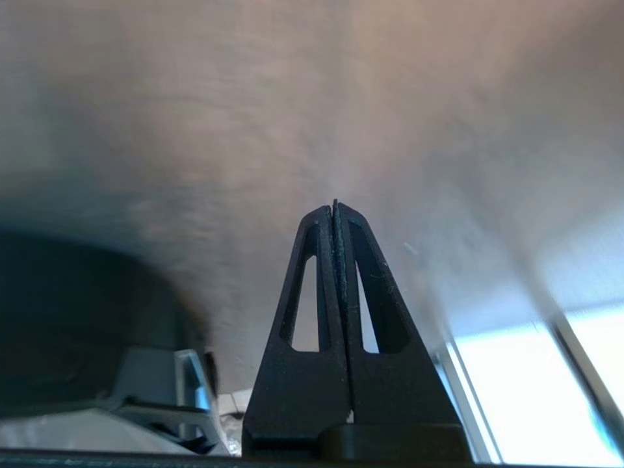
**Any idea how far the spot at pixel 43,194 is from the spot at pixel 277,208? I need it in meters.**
Approximately 0.240 m.

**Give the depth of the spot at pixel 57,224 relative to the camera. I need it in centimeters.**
Approximately 43.4 cm.

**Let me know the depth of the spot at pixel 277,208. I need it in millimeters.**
Approximately 494 mm.

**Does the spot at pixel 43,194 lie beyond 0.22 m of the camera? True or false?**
True.

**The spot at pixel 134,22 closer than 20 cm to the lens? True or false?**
False.

